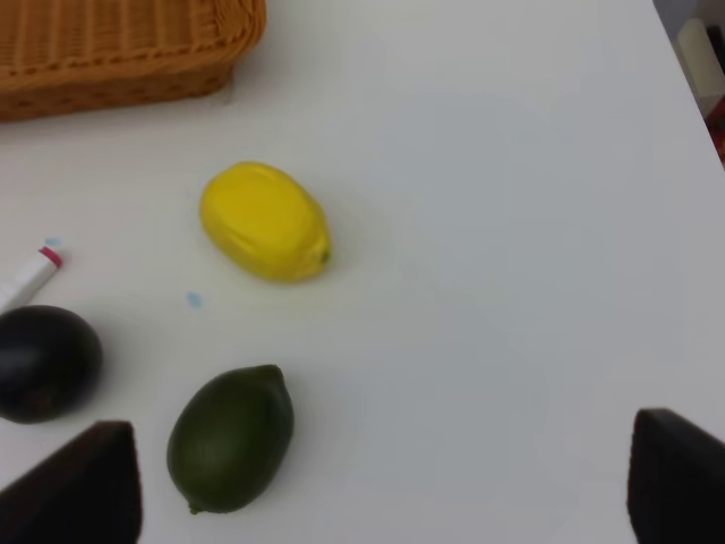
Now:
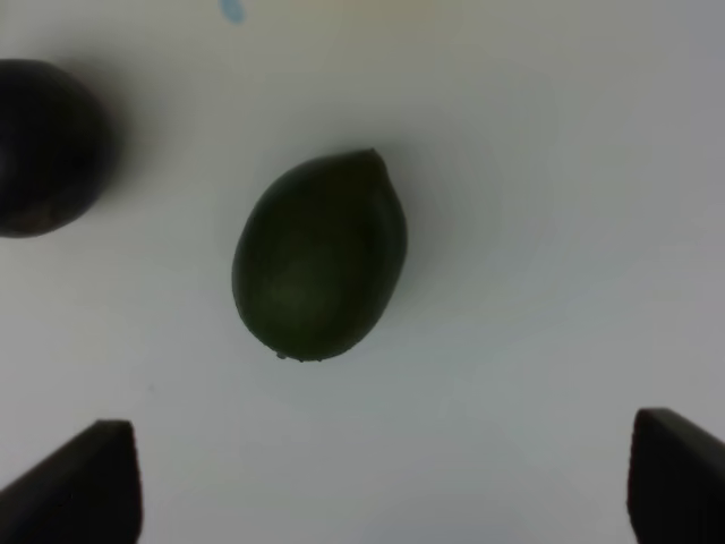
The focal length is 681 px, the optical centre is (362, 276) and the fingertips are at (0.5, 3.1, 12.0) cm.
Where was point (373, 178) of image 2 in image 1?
[272, 374]
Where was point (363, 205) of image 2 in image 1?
[263, 385]
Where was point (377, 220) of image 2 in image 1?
[272, 395]
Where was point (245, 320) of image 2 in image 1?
[170, 478]
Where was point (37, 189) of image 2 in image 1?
[51, 372]
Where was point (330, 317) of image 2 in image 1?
[234, 467]
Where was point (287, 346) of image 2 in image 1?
[200, 495]
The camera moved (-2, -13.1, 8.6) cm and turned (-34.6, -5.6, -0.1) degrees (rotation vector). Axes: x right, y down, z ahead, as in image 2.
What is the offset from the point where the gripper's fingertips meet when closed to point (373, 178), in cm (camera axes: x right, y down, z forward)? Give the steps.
Same point in image 1: (272, 374)
Lens distortion: small
Corrected for the turn = (272, 374) rotated by (34.6, 5.6, 0.1) degrees = (336, -62)
Parallax in y = -62 − 178 = -240 px
Pixels from centre = -62 − 276 = -338 px
Depth = (focal length × move down − pixels from centre × move ahead) ÷ parallax = (681 × (-13.1) − (-338) × 8.6) ÷ (-240) = (-8921.1 − (-2906.8)) ÷ (-240) = -6014.3 ÷ (-240) = 25.1 cm
Right of the camera = (x − centre x) × depth ÷ focal length = (373 − 362) × 25.1 ÷ 681 = 0.4 cm
Down from the camera = (y − centre y) × depth ÷ focal length = (178 − 276) × 25.1 ÷ 681 = -3.6 cm
From the fingertips = (right, down, depth) − fingertips = (0.4, -3.6, 25.1) − (0.5, 3.1, 12.0) = (-0.1, -6.7, 13.1) cm
Would closing now pinch that exact spot? no
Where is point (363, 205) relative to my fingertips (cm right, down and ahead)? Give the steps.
Same point in image 1: (263, 385)
Lens distortion: small
Corrected for the turn = (263, 385) rotated by (34.6, 5.6, 0.1) degrees = (326, -48)
Parallax in y = -48 − 205 = -253 px
Pixels from centre = -48 − 276 = -324 px
Depth = (focal length × move down − pixels from centre × move ahead) ÷ parallax = (681 × (-13.1) − (-324) × 8.6) ÷ (-253) = (-8921.1 − (-2786.4)) ÷ (-253) = -6134.7 ÷ (-253) = 24.2 cm
Right of the camera = (x − centre x) × depth ÷ focal length = (363 − 362) × 24.2 ÷ 681 = 0.0 cm
Down from the camera = (y − centre y) × depth ÷ focal length = (205 − 276) × 24.2 ÷ 681 = -2.5 cm
From the fingertips = (right, down, depth) − fingertips = (0.0, -2.5, 24.2) − (0.5, 3.1, 12.0) = (-0.5, -5.6, 12.2) cm
Would closing now pinch that exact spot? no
